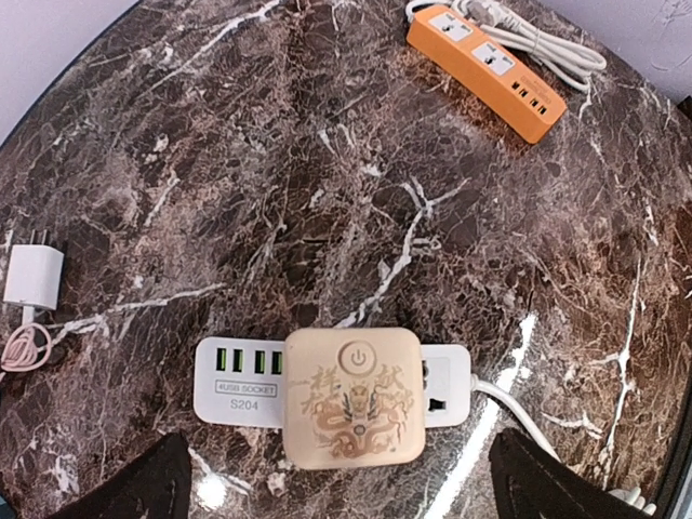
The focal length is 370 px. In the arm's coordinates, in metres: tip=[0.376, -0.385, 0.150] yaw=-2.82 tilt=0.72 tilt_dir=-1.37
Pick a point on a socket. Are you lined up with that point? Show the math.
Socket: at (238, 378)
Where the gripper would land if lowered vertically: (334, 435)
Error right in the picture ≈ -0.047 m
Error up in the picture ≈ 0.020 m
Picture right, in the arm's axes = (cos(yaw), sin(yaw)) = (cos(-2.82), sin(-2.82)) = (-0.949, -0.316)
Picture up, in the arm's axes = (-sin(yaw), cos(yaw)) = (0.316, -0.949)
Move = error right * picture right + error up * picture up = -0.047 * (-0.949, -0.316) + 0.020 * (0.316, -0.949) = (0.051, -0.004) m
Goal = tip + move = (0.376, -0.385) + (0.051, -0.004) = (0.427, -0.389) m
Length of the move = sqrt(0.051^2 + (-0.004)^2) = 0.051 m
Lined up (within 0.02 m)? 0.051 >= 0.02, so no
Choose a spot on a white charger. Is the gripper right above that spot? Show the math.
White charger: at (31, 277)
Where the gripper would land if lowered vertically: (334, 435)
Error right in the picture ≈ -0.203 m
Error up in the picture ≈ 0.074 m
Picture right, in the arm's axes = (cos(yaw), sin(yaw)) = (cos(-2.82), sin(-2.82)) = (-0.949, -0.316)
Picture up, in the arm's axes = (-sin(yaw), cos(yaw)) = (0.316, -0.949)
Move = error right * picture right + error up * picture up = -0.203 * (-0.949, -0.316) + 0.074 * (0.316, -0.949) = (0.216, -0.006) m
Goal = tip + move = (0.376, -0.385) + (0.216, -0.006) = (0.592, -0.391) m
Length of the move = sqrt(0.216^2 + (-0.006)^2) = 0.216 m
Lined up (within 0.02 m)? 0.216 >= 0.02, so no
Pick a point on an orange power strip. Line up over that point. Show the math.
Orange power strip: at (487, 67)
Where the gripper would land if lowered vertically: (334, 435)
Error right in the picture ≈ 0.138 m
Error up in the picture ≈ 0.261 m
Picture right, in the arm's axes = (cos(yaw), sin(yaw)) = (cos(-2.82), sin(-2.82)) = (-0.949, -0.316)
Picture up, in the arm's axes = (-sin(yaw), cos(yaw)) = (0.316, -0.949)
Move = error right * picture right + error up * picture up = 0.138 * (-0.949, -0.316) + 0.261 * (0.316, -0.949) = (-0.048, -0.291) m
Goal = tip + move = (0.376, -0.385) + (-0.048, -0.291) = (0.328, -0.676) m
Length of the move = sqrt((-0.048)^2 + (-0.291)^2) = 0.295 m
Lined up already (within 0.02 m)? 0.295 >= 0.02, so no
